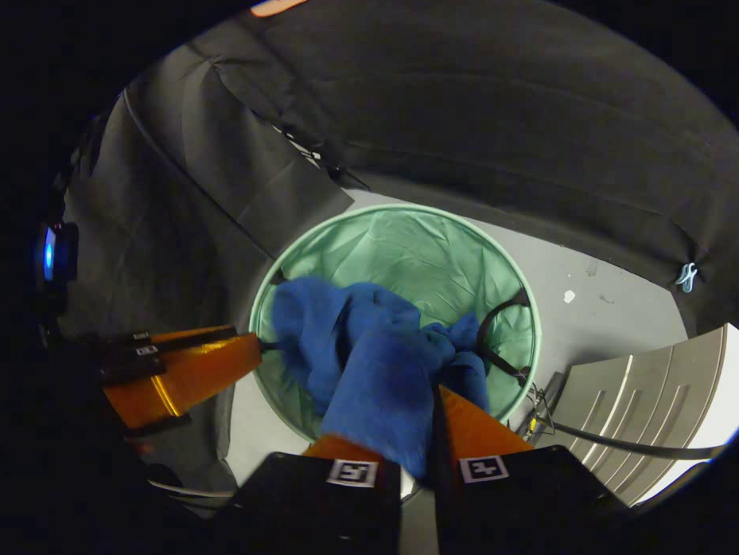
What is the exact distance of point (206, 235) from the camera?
0.601m

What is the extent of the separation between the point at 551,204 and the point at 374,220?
586 millimetres

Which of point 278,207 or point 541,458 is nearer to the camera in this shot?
point 541,458

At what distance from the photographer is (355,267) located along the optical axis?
398 mm

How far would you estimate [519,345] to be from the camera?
24.2 centimetres

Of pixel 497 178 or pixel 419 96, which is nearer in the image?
pixel 419 96

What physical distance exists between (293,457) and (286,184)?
34.91 inches

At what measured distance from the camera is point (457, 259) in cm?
35.3

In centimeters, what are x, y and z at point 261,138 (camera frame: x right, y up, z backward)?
(-37.5, 50.8, -66.2)

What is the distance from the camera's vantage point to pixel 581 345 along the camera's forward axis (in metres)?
0.533

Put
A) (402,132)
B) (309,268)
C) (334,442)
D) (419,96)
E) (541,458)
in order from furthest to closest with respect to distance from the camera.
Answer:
(402,132), (419,96), (309,268), (334,442), (541,458)

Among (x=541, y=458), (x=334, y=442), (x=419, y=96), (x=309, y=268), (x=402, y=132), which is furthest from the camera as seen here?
(x=402, y=132)

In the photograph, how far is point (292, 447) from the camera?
1.821 ft

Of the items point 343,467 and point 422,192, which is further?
point 422,192

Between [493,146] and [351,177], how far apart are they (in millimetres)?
561

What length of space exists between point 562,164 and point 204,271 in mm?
1046

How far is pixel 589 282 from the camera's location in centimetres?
59.7

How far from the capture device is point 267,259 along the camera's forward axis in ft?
2.514

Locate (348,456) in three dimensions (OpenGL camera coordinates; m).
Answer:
(-0.012, -0.080, -0.077)

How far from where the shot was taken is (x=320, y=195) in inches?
35.97

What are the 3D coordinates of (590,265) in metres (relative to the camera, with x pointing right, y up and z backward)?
(0.737, 0.055, -0.616)

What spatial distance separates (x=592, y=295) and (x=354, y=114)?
975mm

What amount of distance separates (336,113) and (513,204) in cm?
63.4
